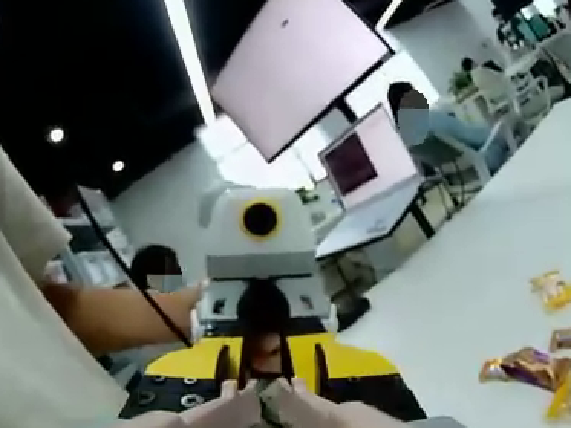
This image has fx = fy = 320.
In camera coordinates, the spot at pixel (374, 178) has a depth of 0.95 m.
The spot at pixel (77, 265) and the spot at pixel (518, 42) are 5.10 m apart.
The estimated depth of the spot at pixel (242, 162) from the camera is 4.73 m.
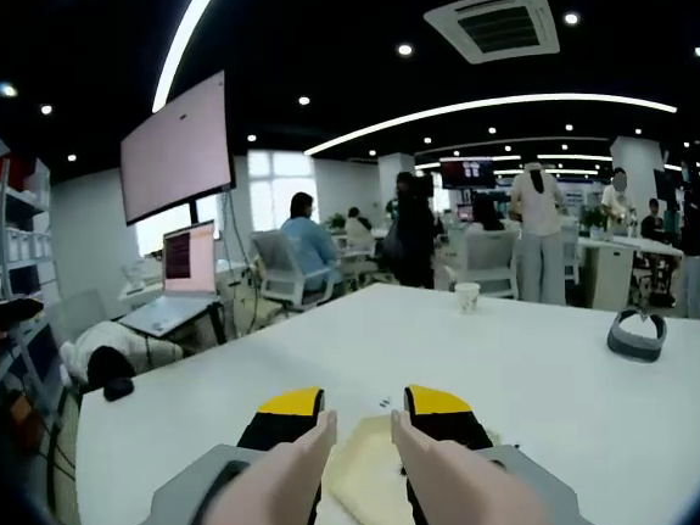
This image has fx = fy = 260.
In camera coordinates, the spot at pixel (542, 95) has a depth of 2.10 m.
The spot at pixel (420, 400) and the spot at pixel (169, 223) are 4.80 m apart.
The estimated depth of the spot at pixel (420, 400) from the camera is 0.09 m.
